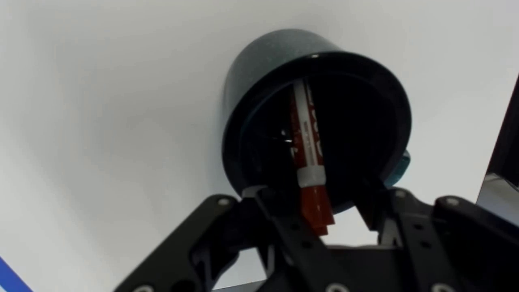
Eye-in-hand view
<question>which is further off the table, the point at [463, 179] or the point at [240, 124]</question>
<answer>the point at [240, 124]</answer>
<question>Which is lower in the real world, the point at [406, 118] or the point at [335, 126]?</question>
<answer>the point at [335, 126]</answer>
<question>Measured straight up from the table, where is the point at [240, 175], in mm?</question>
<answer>approx. 87 millimeters</answer>
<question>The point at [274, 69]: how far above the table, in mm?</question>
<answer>approx. 87 millimeters</answer>
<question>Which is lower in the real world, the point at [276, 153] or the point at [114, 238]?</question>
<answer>the point at [114, 238]</answer>
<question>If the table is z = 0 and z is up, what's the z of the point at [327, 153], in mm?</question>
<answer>approx. 57 millimeters</answer>
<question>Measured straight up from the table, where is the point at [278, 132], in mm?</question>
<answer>approx. 37 millimeters</answer>
